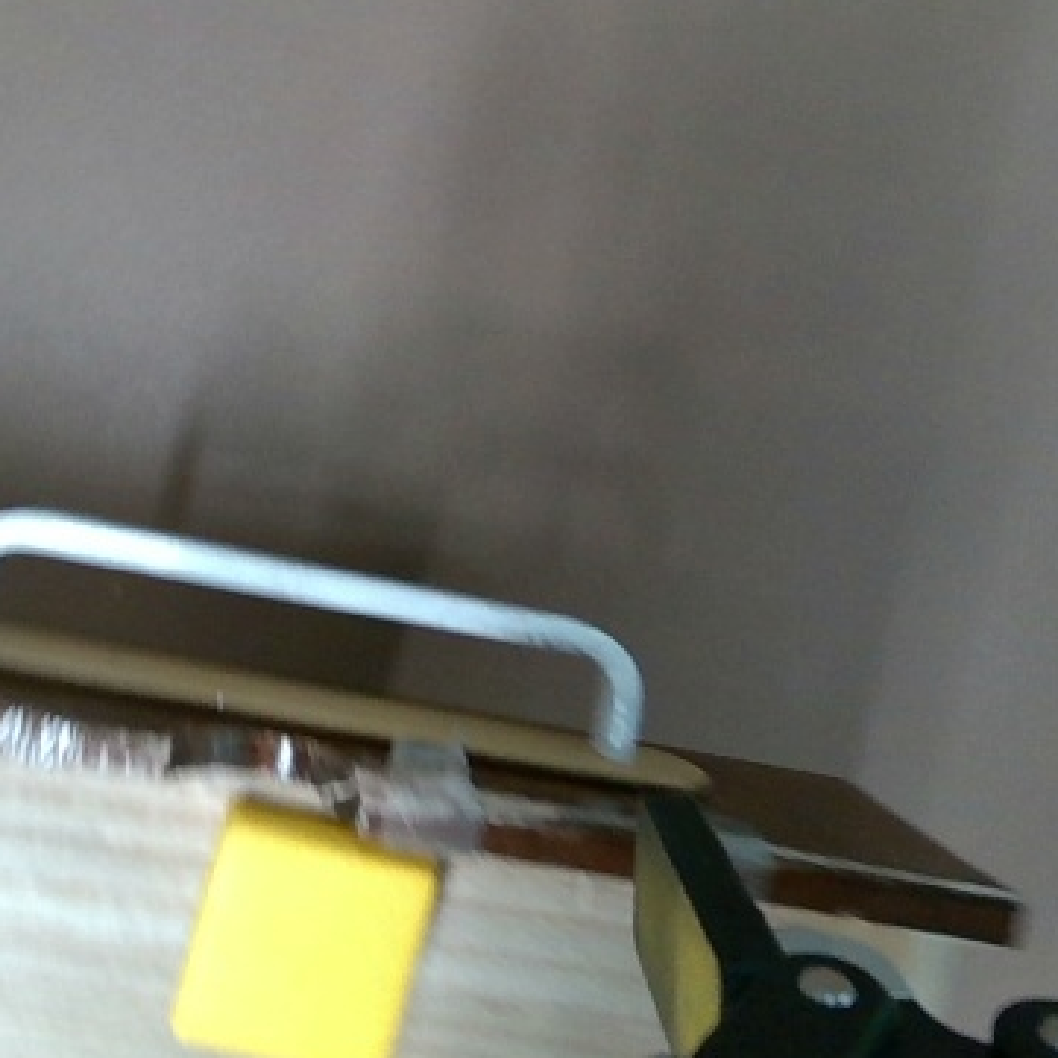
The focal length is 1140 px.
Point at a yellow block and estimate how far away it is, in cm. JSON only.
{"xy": [309, 956], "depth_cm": 25.4}
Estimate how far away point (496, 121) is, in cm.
40.1
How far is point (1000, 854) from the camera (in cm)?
42.5
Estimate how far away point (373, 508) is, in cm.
40.7
